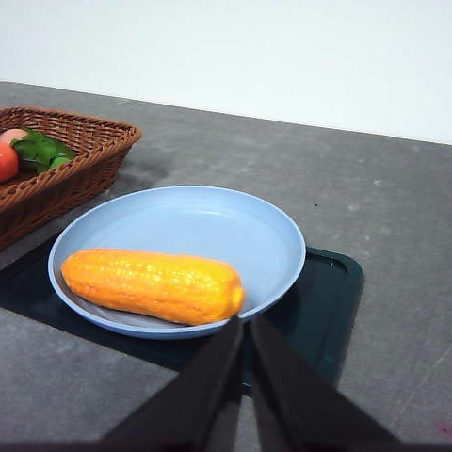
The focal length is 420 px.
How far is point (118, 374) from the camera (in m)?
0.267
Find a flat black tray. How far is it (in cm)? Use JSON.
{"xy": [330, 282], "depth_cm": 35.1}
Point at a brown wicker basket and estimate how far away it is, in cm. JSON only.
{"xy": [22, 192], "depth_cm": 34.4}
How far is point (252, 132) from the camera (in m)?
0.696
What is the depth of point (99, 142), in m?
0.510
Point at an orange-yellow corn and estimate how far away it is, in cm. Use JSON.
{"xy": [154, 283], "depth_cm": 27.7}
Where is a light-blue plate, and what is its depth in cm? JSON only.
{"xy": [209, 227], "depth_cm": 40.6}
